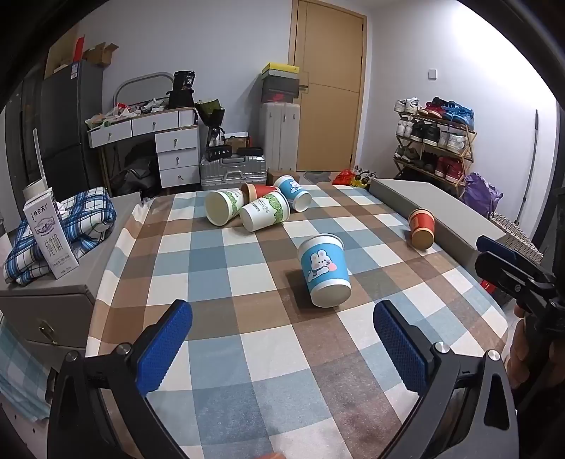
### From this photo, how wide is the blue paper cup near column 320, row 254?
Looks like 0.055m.

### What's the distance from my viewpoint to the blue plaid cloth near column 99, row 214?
The camera is 0.262m from the blue plaid cloth near column 99, row 214.

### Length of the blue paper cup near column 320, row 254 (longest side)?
I'd put the blue paper cup near column 320, row 254 at 0.098m.

